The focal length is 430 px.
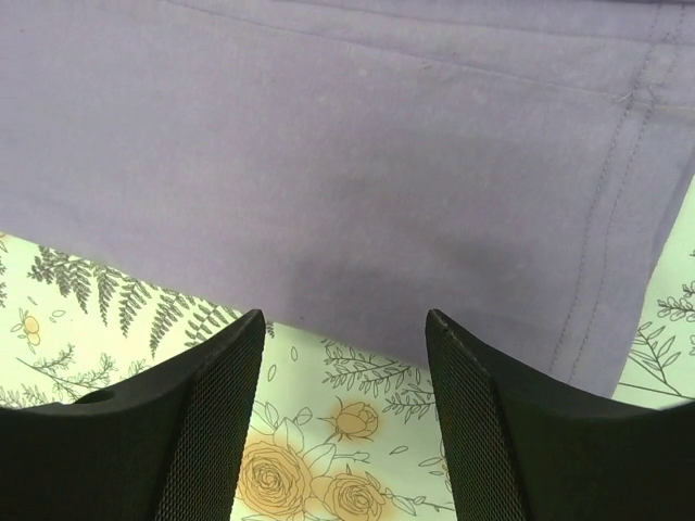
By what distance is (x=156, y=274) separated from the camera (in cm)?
19.8

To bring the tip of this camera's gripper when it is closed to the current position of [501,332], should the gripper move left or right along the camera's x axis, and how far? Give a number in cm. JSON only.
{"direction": "right", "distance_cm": 5.9}

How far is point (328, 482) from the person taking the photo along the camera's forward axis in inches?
7.63

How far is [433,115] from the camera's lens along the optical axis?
0.504 ft

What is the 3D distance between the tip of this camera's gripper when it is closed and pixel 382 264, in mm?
31

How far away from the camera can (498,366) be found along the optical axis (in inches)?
3.69

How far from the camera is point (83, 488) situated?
54mm

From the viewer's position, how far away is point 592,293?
0.149 metres

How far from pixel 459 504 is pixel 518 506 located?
0.123ft

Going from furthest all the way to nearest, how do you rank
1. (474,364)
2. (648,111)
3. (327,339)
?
1. (327,339)
2. (648,111)
3. (474,364)

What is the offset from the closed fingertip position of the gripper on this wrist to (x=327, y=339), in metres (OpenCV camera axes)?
(-0.007, 0.012, 0.032)

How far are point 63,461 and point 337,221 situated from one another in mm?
130

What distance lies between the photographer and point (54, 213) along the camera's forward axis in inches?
7.96

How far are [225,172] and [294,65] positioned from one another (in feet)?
0.169

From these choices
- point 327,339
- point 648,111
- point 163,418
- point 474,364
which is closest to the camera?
point 163,418

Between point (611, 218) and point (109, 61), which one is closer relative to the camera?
point (611, 218)

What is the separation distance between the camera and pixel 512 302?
0.157m

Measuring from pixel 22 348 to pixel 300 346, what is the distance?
0.166 meters

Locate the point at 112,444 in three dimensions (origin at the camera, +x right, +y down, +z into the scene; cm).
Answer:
(-3.1, 2.3, 5.5)

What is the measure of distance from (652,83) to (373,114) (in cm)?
9.1

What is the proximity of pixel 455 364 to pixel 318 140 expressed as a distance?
0.334 ft

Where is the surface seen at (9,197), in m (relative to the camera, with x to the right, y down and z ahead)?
(-0.167, -0.034, 0.207)

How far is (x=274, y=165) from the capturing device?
17.3cm

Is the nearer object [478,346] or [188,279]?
[478,346]

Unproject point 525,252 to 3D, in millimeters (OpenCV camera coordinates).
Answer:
(64, -5, 153)

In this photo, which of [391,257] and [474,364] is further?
[391,257]

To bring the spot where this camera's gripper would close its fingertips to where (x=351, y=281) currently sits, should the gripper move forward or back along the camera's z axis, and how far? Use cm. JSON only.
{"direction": "forward", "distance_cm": 2.4}
